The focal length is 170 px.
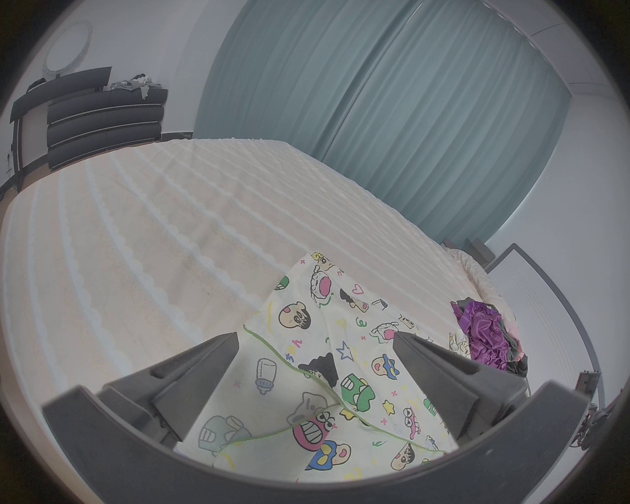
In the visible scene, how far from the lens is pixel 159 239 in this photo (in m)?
0.189

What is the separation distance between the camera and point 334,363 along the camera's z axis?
0.602ft

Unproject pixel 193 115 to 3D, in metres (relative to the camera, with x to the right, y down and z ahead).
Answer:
(-1.346, -1.528, 1.317)

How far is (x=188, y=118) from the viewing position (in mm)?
1303

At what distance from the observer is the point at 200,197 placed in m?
0.291

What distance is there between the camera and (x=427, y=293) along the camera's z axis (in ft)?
1.448

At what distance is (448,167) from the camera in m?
1.031

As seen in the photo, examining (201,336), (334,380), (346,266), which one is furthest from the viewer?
(346,266)

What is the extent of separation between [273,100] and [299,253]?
1575 millimetres

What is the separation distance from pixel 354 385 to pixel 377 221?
0.623m

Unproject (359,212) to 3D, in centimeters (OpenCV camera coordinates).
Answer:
(17.9, -15.3, 64.6)

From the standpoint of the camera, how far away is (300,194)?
50.9cm

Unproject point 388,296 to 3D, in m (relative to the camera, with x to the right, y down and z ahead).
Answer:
(0.157, 0.096, 0.339)

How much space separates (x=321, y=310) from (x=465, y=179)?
1584mm

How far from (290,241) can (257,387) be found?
243 mm

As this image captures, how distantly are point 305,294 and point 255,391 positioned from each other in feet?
0.468

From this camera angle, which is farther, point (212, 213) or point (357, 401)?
point (212, 213)

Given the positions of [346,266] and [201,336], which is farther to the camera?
[346,266]

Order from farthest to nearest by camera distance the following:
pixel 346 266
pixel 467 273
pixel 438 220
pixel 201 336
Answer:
pixel 438 220
pixel 467 273
pixel 346 266
pixel 201 336

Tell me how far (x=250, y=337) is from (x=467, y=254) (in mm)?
1464

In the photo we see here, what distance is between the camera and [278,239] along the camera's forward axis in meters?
0.311

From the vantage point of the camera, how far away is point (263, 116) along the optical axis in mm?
1232

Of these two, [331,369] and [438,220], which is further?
[438,220]
